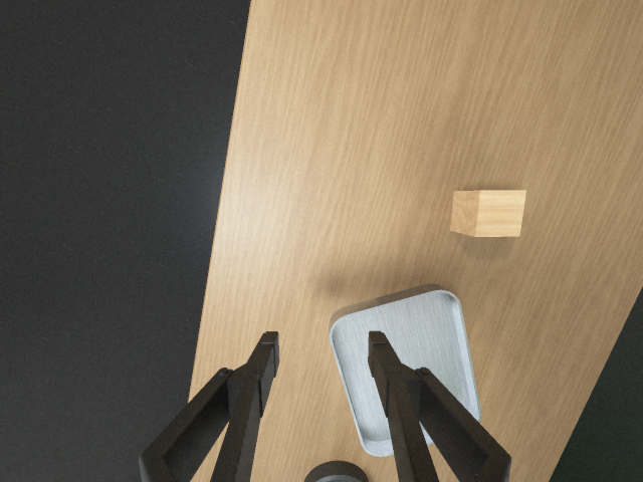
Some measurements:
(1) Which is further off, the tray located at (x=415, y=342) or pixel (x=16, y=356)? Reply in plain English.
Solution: That would be pixel (x=16, y=356).
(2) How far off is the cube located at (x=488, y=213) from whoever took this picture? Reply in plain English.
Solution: Depth: 0.228 metres.
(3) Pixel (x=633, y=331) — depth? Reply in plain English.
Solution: Roughly 1.079 metres from the viewpoint.
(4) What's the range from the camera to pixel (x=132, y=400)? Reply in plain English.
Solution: I'd say 1.059 metres.
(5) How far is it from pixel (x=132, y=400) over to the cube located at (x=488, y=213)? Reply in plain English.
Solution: 1.459 metres or so.
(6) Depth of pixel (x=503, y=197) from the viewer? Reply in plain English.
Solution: 0.226 metres or so.
